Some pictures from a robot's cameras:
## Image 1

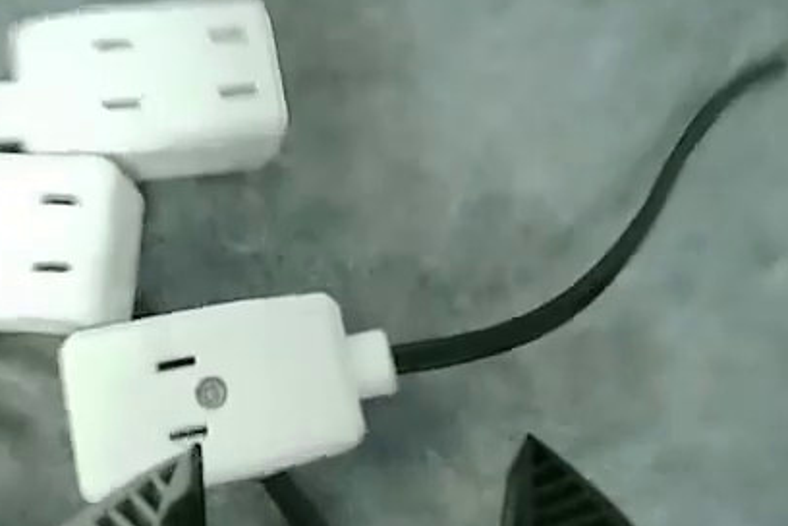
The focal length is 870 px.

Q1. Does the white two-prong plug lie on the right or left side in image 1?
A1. Left

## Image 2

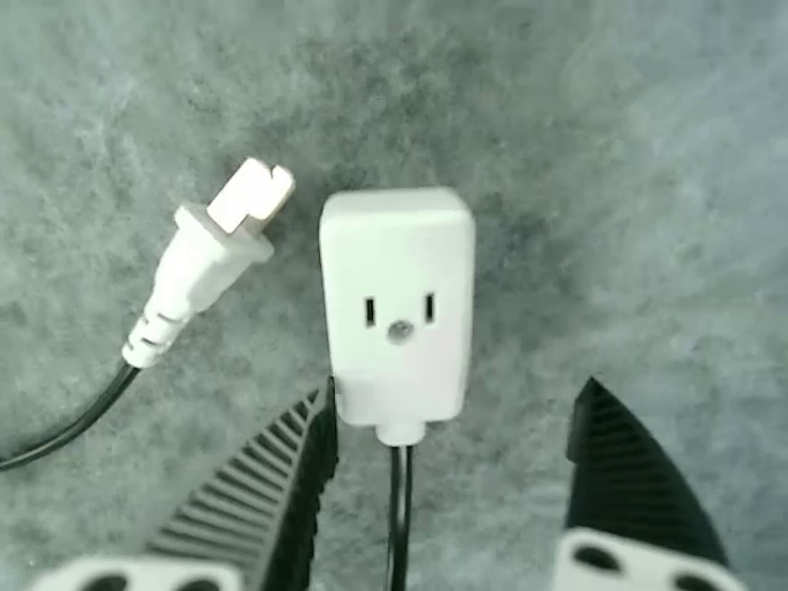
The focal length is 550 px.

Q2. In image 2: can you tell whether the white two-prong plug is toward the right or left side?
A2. Left

